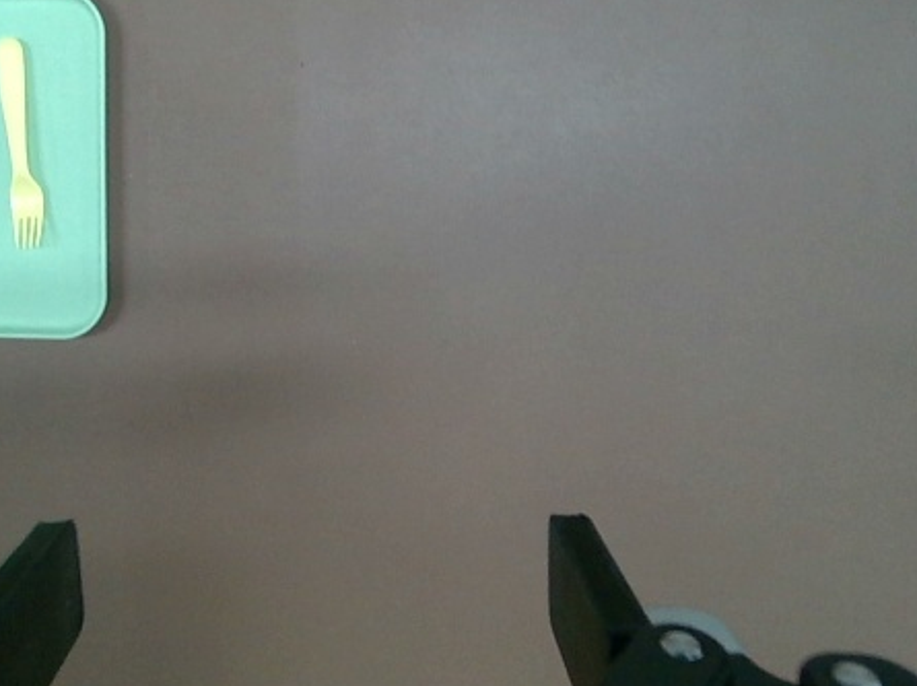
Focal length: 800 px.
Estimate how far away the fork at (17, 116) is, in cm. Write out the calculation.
True span ≈ 16.0 cm
Edge pixels: (9, 37), (32, 248)
Span in the image = √((32 - 9)² + (248 - 37)²) = 212 px
Depth = focal length · true span / span in the image = 800 · 16.0 / 212 = 60.4 cm
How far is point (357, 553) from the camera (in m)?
0.631
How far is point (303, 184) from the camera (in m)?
0.608
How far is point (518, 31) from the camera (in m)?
0.597
